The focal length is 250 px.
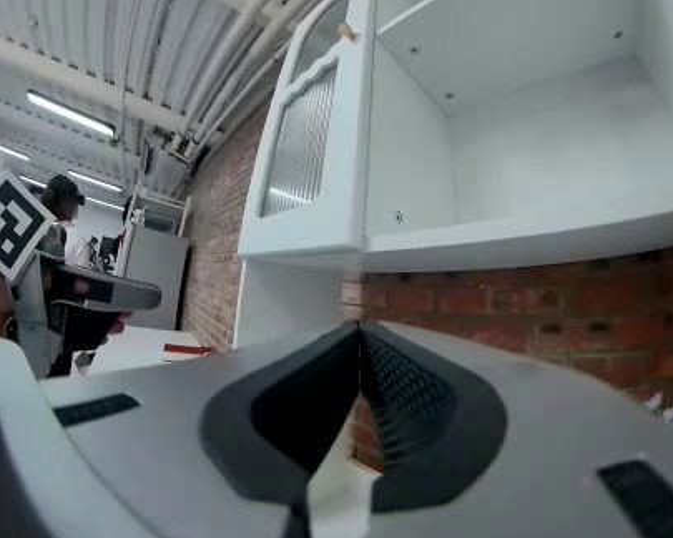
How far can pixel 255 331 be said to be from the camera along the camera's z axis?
48.6cm

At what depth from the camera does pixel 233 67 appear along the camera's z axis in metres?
1.727

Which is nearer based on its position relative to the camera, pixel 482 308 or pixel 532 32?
pixel 532 32

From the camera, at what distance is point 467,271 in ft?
1.563

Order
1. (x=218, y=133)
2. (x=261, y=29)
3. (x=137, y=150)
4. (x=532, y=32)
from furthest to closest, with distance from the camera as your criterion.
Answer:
(x=137, y=150) > (x=218, y=133) > (x=261, y=29) > (x=532, y=32)

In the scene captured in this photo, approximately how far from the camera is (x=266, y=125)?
48.1cm

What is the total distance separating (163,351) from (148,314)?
117.7 cm

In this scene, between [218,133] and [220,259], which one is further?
[218,133]

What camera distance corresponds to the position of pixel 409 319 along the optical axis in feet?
1.877

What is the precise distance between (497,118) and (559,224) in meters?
0.373

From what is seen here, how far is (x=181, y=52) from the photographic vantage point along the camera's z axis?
1.569 meters

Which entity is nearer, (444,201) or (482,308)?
(444,201)

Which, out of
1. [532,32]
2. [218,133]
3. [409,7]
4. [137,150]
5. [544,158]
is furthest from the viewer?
[137,150]

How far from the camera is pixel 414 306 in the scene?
56.5 centimetres

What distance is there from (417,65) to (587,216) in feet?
1.214

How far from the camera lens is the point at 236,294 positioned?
1.355 meters

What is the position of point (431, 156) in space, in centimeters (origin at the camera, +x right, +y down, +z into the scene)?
(15.6, -17.9, 36.3)

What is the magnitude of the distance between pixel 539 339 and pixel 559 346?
3.6 centimetres

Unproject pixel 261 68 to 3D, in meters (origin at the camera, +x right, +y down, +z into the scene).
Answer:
(-0.558, -1.339, 1.343)

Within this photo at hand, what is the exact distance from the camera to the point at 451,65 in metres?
0.300

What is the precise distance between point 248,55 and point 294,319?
171.6cm

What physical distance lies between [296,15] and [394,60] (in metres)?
1.255

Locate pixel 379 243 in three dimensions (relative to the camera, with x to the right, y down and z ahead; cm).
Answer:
(4.2, -2.4, 24.2)
